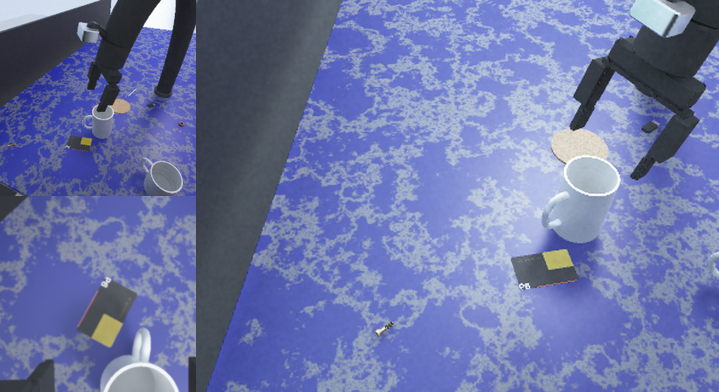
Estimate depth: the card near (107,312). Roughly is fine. 0.37 m
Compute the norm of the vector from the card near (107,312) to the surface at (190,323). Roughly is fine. 0.12 m
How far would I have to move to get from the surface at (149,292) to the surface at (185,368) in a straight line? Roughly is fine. 0.12 m
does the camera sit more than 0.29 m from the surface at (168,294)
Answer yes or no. yes
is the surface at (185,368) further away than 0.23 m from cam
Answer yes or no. yes
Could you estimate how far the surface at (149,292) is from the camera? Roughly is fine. 0.38 m
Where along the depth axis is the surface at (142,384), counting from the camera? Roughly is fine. 0.36 m
